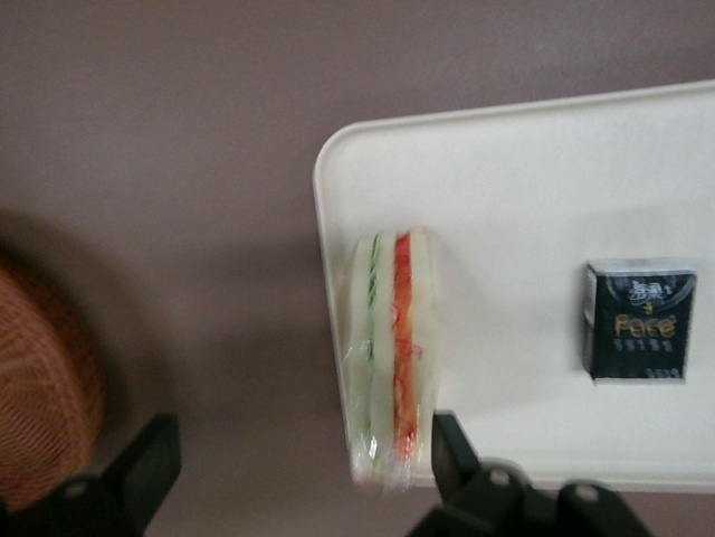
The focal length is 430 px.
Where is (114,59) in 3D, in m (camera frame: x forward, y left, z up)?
(0.295, 0.169, 0.147)

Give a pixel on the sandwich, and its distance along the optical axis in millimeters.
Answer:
(391, 347), 244 millimeters

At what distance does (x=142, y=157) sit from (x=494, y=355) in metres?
0.290

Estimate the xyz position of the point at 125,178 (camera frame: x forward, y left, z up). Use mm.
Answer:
(318, 173, 71)

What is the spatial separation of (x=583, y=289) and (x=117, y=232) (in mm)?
339

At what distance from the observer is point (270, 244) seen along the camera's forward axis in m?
0.313

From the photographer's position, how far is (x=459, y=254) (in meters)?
0.291

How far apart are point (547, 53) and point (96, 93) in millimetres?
301

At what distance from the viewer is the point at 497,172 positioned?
0.273 m

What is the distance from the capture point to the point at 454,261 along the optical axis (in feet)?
0.961

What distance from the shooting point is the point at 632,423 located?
304 millimetres

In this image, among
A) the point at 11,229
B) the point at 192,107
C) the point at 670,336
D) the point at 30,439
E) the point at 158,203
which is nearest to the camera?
the point at 670,336

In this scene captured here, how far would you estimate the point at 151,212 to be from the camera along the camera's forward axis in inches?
12.65

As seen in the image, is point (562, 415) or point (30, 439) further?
point (30, 439)

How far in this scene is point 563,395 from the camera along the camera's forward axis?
12.09 inches

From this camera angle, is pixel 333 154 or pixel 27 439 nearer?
pixel 333 154

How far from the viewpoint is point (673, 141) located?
253 millimetres

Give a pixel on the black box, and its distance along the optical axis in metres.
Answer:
[636,321], 0.258 metres

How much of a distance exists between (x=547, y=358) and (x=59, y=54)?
1.315 ft
